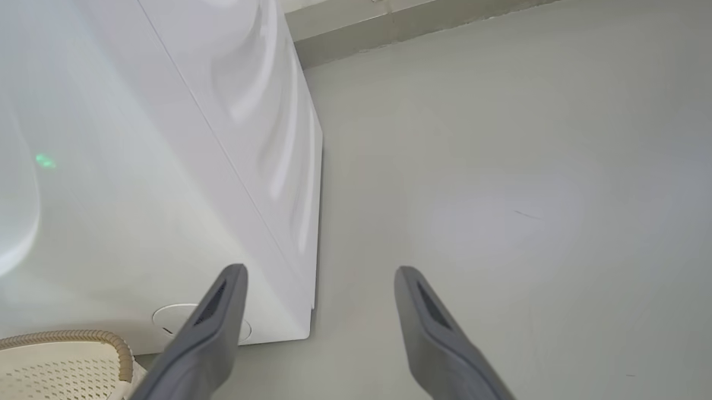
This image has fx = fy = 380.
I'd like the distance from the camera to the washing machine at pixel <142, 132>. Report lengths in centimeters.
19.0
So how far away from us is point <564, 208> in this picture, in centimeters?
45.7
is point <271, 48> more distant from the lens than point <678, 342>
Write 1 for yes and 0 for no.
1
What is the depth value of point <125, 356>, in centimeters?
31.4
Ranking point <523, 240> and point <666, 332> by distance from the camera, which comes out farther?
point <523, 240>
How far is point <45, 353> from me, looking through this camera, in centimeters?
35.0
